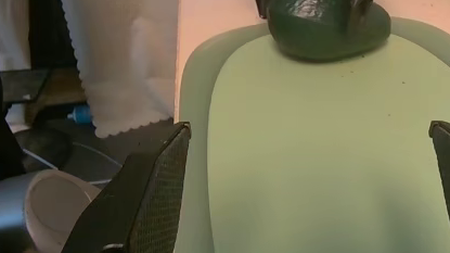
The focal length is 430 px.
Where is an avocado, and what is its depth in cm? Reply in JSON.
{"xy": [308, 11], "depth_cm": 28.5}
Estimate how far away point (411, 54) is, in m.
0.308
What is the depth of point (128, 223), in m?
0.086
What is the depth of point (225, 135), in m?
0.246
